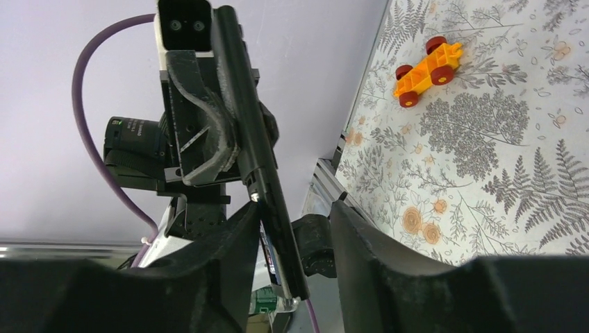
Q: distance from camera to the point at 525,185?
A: 29.7 centimeters
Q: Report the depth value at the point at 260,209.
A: 14.0 centimeters
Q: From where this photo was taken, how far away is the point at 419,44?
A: 46.9 centimeters
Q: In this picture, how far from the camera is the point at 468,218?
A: 35.3 centimeters
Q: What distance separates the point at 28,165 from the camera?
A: 60.1 centimeters
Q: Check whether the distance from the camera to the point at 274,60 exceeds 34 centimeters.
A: Yes
